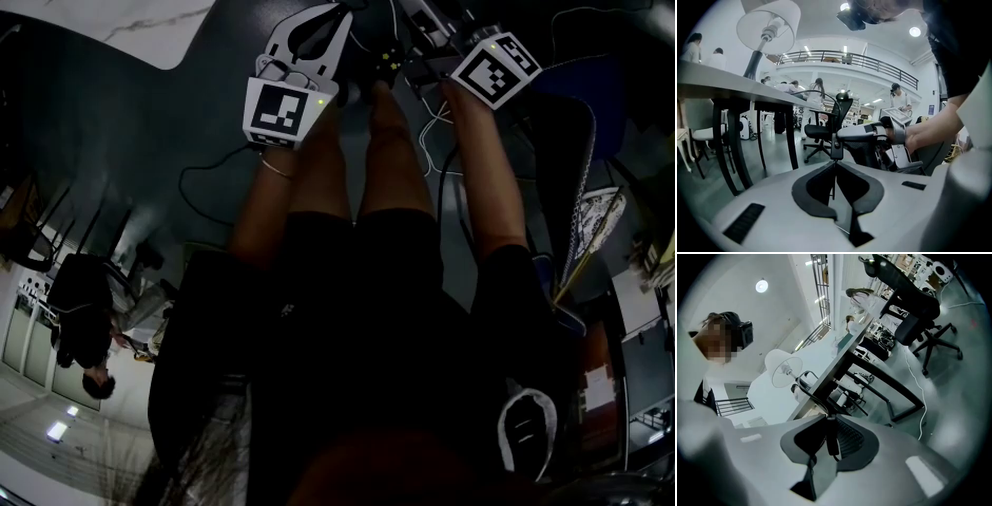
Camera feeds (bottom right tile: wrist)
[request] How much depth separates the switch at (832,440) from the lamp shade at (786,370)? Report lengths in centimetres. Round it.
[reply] 29 centimeters
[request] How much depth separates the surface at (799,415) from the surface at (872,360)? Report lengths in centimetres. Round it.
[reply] 226 centimeters
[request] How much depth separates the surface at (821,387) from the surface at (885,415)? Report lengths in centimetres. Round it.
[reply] 41 centimeters
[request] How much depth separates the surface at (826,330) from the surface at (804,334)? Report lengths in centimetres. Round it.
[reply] 186 centimeters
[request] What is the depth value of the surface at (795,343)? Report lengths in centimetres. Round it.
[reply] 619 centimeters
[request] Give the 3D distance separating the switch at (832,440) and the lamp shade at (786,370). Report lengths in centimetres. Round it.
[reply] 42 centimeters
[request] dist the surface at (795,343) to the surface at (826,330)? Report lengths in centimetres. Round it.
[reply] 357 centimeters
